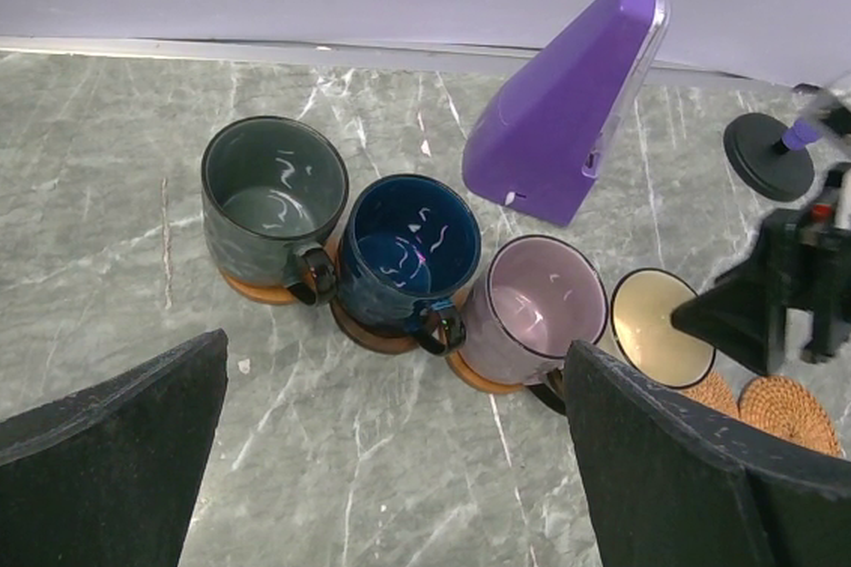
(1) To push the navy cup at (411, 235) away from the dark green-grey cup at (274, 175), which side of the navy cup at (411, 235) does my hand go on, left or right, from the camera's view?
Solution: left
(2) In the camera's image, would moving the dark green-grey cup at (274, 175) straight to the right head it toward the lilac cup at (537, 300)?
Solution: yes
